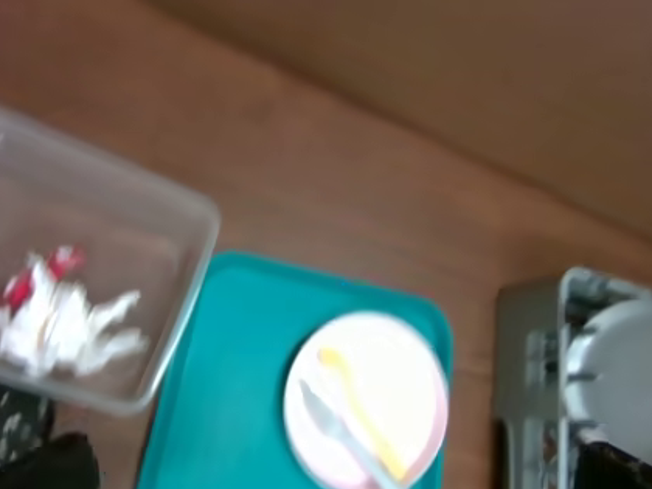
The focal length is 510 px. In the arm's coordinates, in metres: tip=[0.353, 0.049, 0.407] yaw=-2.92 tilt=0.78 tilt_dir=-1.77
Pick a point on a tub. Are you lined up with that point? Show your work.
Tub: pixel (174, 210)
Where the gripper would land if it went straight down: (167, 414)
Offset right in the image ≈ -0.013 m
Offset up in the image ≈ 0.179 m
Image right, in the arm's axes = (cos(yaw), sin(yaw)) = (cos(-2.92), sin(-2.92)) = (-0.976, -0.220)
Image up, in the arm's axes = (-sin(yaw), cos(yaw)) = (0.220, -0.976)
Move = offset right × image right + offset up × image up = -0.013 × (-0.976, -0.220) + 0.179 × (0.220, -0.976) = (0.052, -0.172) m
New position = tip + move = (0.353, 0.049) + (0.052, -0.172) = (0.405, -0.123) m
Length of the move = √(0.052² + (-0.172)²) = 0.180 m
Lined up (within 0.02 m)? 0.180 ≥ 0.02, so no
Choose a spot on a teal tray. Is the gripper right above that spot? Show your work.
Teal tray: pixel (227, 405)
Where the gripper would land if it went straight down: (167, 414)
Offset right in the image ≈ 0.056 m
Offset up in the image ≈ 0.009 m
Image right, in the arm's axes = (cos(yaw), sin(yaw)) = (cos(-2.92), sin(-2.92)) = (-0.976, -0.220)
Image up, in the arm's axes = (-sin(yaw), cos(yaw)) = (0.220, -0.976)
Move = offset right × image right + offset up × image up = 0.056 × (-0.976, -0.220) + 0.009 × (0.220, -0.976) = (-0.053, -0.021) m
New position = tip + move = (0.353, 0.049) + (-0.053, -0.021) = (0.300, 0.028) m
Length of the move = √((-0.053)² + (-0.021)²) = 0.057 m
Lined up (within 0.02 m)? 0.057 ≥ 0.02, so no
